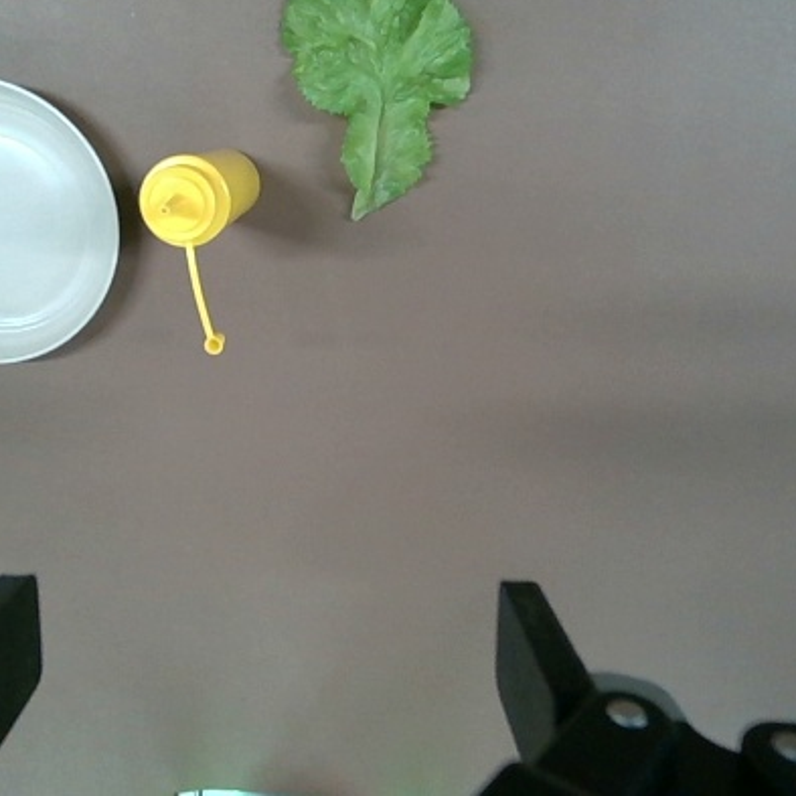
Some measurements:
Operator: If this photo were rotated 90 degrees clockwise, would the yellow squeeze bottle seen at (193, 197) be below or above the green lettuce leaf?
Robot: above
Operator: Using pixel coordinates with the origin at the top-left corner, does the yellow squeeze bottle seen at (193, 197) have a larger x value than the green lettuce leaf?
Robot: no
